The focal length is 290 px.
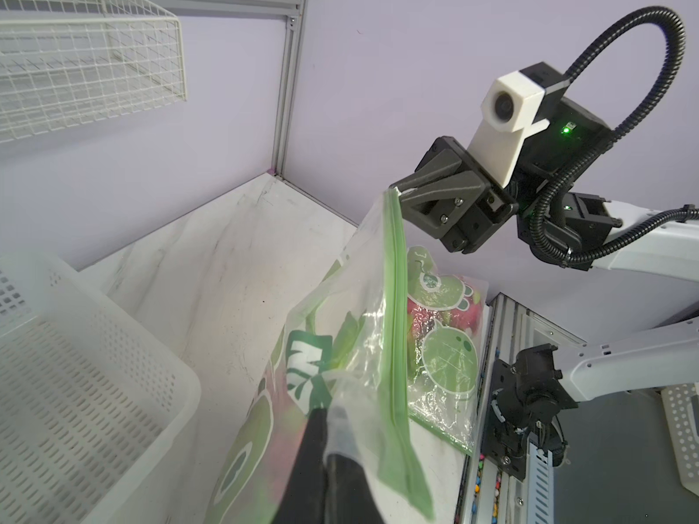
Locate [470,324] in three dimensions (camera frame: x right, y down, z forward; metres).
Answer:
(0.229, 0.111, 0.582)

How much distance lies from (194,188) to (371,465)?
0.719 meters

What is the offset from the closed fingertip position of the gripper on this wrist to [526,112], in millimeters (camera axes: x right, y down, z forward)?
(136, -153, 131)

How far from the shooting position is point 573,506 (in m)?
0.499

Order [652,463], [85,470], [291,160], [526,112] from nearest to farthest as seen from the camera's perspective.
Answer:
1. [526,112]
2. [85,470]
3. [652,463]
4. [291,160]

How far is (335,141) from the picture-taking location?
0.795m

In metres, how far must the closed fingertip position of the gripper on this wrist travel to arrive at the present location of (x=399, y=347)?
0.045

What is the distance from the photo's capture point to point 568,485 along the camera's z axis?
0.519 m

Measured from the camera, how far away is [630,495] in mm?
542

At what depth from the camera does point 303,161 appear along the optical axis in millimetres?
871

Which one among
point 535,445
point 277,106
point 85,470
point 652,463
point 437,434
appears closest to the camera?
point 85,470

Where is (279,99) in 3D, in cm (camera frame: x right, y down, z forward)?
(-19.0, -41.1, 77.9)

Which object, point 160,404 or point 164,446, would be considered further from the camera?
point 160,404

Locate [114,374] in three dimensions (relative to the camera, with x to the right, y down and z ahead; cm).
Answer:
(-34.3, 15.3, 40.8)

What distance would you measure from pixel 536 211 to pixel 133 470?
0.474 meters

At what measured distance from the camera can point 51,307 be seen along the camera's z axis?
413 mm

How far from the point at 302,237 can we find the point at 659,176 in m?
0.696

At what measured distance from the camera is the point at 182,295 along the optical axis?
20.74 inches

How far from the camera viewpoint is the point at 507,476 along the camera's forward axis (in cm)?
49.8

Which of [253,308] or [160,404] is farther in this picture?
[253,308]

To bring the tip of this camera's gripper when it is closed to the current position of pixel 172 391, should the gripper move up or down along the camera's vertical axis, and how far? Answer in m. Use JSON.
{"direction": "down", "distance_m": 0.105}

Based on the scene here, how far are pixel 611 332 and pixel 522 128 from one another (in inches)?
29.22

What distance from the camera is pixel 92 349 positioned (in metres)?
0.411

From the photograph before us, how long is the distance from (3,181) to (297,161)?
2.060 feet

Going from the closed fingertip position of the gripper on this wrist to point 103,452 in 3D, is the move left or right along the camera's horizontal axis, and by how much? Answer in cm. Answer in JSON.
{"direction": "left", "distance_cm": 30.2}

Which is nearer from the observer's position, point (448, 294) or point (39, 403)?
point (39, 403)

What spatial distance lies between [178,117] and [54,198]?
0.801ft
